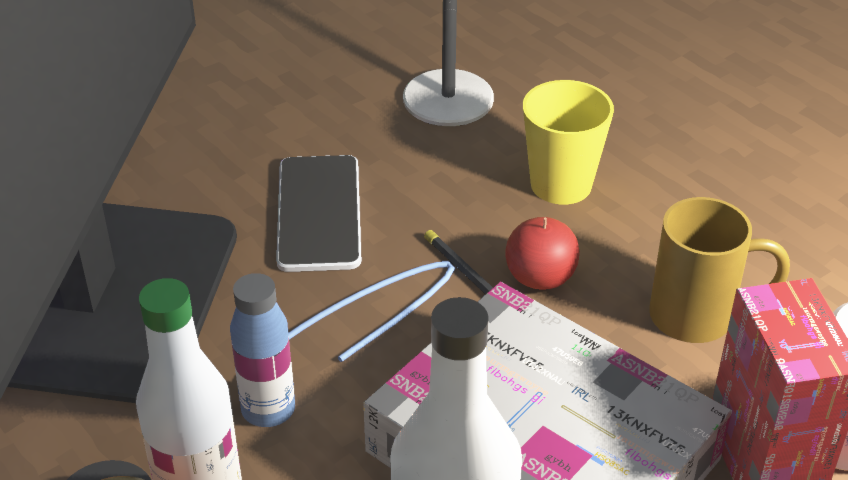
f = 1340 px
<question>Estimate the true distance between the spot at (85, 173) and the box at (569, 402). Answer in a sentence.</question>
<answer>My estimate is 0.408 metres.</answer>
<question>Estimate the true distance between the bottle at (182, 394) and the pencil at (457, 261). Answer in a sentence.</question>
<answer>My estimate is 0.373 metres.</answer>
<question>Estimate the true distance between the spot at (204, 331) and the spot at (839, 322). Answer in a sentence.</question>
<answer>My estimate is 0.502 metres.</answer>
<question>Estimate the true distance between the spot at (319, 411) and the spot at (400, 410). Answer in a sentence.</question>
<answer>My estimate is 0.099 metres.</answer>
<question>Estimate the true distance between the spot at (736, 254) and the spot at (8, 274). Answer in a sentence.</question>
<answer>My estimate is 0.541 metres.</answer>
<question>From the camera, how far is the pencil at (457, 261)? Answer in a sentence.</question>
<answer>The camera is 1.158 metres from the pencil at (457, 261).</answer>
<question>camera distance: the box at (569, 402) less than the bottle at (182, 394)?</question>
<answer>nope</answer>
<question>How far into the scene is the spot at (400, 410), counting from the camera? Tell me briefly.</question>
<answer>0.970 metres from the camera.</answer>
